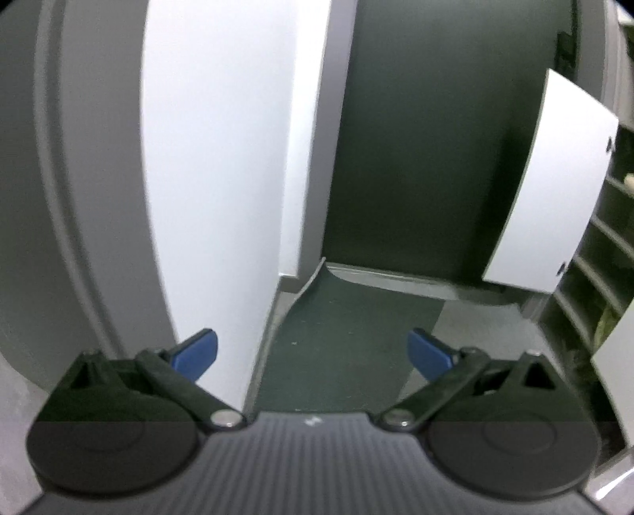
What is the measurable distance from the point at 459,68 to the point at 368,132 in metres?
0.404

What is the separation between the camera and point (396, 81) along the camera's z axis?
0.799m

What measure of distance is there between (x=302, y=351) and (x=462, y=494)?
0.792 m

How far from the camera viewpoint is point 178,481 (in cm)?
3.9

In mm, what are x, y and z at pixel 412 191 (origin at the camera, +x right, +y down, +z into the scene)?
(342, -257, 991)

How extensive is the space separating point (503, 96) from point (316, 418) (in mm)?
1140

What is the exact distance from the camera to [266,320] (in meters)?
0.804

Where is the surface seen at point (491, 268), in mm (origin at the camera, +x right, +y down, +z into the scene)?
(620, 15, 918)

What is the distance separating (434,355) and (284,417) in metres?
0.071

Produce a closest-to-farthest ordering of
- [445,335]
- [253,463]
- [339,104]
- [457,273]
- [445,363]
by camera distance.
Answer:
1. [253,463]
2. [445,363]
3. [339,104]
4. [445,335]
5. [457,273]

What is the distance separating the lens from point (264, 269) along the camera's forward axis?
72.2 cm

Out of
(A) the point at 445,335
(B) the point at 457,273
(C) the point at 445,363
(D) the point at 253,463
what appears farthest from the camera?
(B) the point at 457,273

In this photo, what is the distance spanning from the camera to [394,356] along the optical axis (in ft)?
2.697

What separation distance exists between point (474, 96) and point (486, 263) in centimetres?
67.3

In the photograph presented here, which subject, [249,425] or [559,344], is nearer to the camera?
[249,425]

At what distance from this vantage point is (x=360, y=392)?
715mm

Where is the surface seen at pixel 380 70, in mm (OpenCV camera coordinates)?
(207, -622, 786)

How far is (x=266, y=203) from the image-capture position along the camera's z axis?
618 mm

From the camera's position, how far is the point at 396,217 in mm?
1047

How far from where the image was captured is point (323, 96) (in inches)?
27.21

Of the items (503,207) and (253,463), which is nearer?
(253,463)

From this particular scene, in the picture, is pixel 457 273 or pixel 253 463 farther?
pixel 457 273

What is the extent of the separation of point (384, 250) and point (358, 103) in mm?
555
